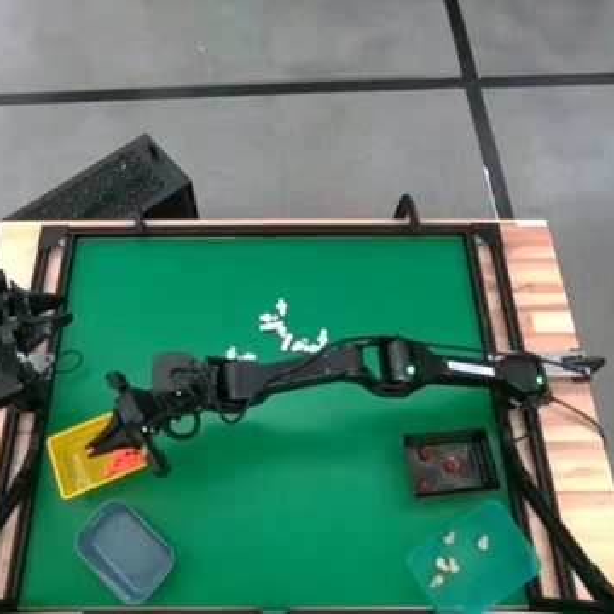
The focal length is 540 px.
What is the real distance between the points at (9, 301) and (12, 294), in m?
0.014
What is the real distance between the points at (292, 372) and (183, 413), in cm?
17.9
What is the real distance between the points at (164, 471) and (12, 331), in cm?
28.3
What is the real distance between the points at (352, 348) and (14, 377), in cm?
45.0
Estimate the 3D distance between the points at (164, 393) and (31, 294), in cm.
23.6
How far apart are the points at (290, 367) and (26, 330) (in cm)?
36.6
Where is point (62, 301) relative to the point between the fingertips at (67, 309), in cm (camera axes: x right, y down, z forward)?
-1.2, -1.2, 1.4
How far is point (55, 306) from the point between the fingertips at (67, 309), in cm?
2.7
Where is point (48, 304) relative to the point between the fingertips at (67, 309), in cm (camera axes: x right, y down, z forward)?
-3.0, -0.7, 1.1
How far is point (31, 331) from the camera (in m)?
0.706
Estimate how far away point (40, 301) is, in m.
0.755
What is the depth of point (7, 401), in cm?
91.6
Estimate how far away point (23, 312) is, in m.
0.760
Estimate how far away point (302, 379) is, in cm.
79.2
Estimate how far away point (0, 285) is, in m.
0.780
